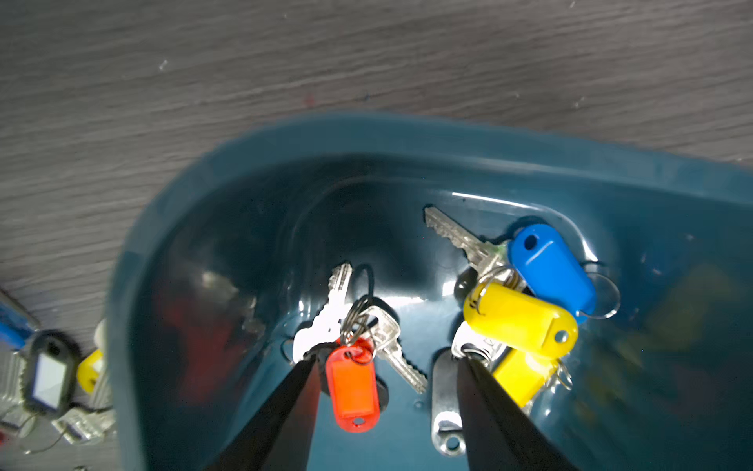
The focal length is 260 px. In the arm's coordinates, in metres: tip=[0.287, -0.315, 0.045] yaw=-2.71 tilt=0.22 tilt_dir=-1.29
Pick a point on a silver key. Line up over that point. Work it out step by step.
Silver key: at (385, 332)
Where the gripper would land: (380, 331)
Offset right in the picture ≈ 0.002 m
Offset up in the picture ≈ -0.001 m
Picture right, in the arm's axes = (cos(yaw), sin(yaw)) = (cos(-2.71), sin(-2.71)) = (-0.908, -0.418)
Picture up, in the arm's axes = (-sin(yaw), cos(yaw)) = (0.418, -0.908)
Move = offset right · picture right + offset up · picture up = 0.002 · (-0.908, -0.418) + (-0.001) · (0.418, -0.908) = (-0.002, 0.000) m
New position = tip + move = (0.287, -0.315) + (-0.002, 0.000) = (0.285, -0.315) m
Distance to move = √((-0.002)² + 0.000²) = 0.002 m
Lined up before moving (within 0.02 m)? 0.002 < 0.02, so yes
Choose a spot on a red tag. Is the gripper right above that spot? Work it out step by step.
Red tag: at (351, 378)
Where the gripper would land: (380, 331)
Offset right in the picture ≈ -0.013 m
Offset up in the picture ≈ -0.017 m
Picture right, in the arm's axes = (cos(yaw), sin(yaw)) = (cos(-2.71), sin(-2.71)) = (-0.908, -0.418)
Picture up, in the arm's axes = (-sin(yaw), cos(yaw)) = (0.418, -0.908)
Move = offset right · picture right + offset up · picture up = -0.013 · (-0.908, -0.418) + (-0.017) · (0.418, -0.908) = (0.005, 0.021) m
New position = tip + move = (0.287, -0.315) + (0.005, 0.021) = (0.292, -0.294) m
Distance to move = √(0.005² + 0.021²) = 0.022 m
Lined up (within 0.02 m)? 0.022 ≥ 0.02, so no
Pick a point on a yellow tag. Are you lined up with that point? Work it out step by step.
Yellow tag: at (508, 316)
Where the gripper would land: (380, 331)
Offset right in the picture ≈ 0.050 m
Offset up in the picture ≈ 0.015 m
Picture right, in the arm's axes = (cos(yaw), sin(yaw)) = (cos(-2.71), sin(-2.71)) = (-0.908, -0.418)
Picture up, in the arm's axes = (-sin(yaw), cos(yaw)) = (0.418, -0.908)
Move = offset right · picture right + offset up · picture up = 0.050 · (-0.908, -0.418) + 0.015 · (0.418, -0.908) = (-0.039, -0.035) m
New position = tip + move = (0.287, -0.315) + (-0.039, -0.035) = (0.248, -0.350) m
Distance to move = √((-0.039)² + (-0.035)²) = 0.052 m
Lined up (within 0.02 m)? 0.052 ≥ 0.02, so no
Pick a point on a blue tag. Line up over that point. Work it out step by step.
Blue tag: at (555, 277)
Where the gripper would land: (380, 331)
Offset right in the picture ≈ 0.069 m
Offset up in the picture ≈ 0.029 m
Picture right, in the arm's axes = (cos(yaw), sin(yaw)) = (cos(-2.71), sin(-2.71)) = (-0.908, -0.418)
Picture up, in the arm's axes = (-sin(yaw), cos(yaw)) = (0.418, -0.908)
Move = offset right · picture right + offset up · picture up = 0.069 · (-0.908, -0.418) + 0.029 · (0.418, -0.908) = (-0.051, -0.055) m
New position = tip + move = (0.287, -0.315) + (-0.051, -0.055) = (0.236, -0.370) m
Distance to move = √((-0.051)² + (-0.055)²) = 0.075 m
Lined up before moving (within 0.02 m)? 0.075 ≥ 0.02, so no
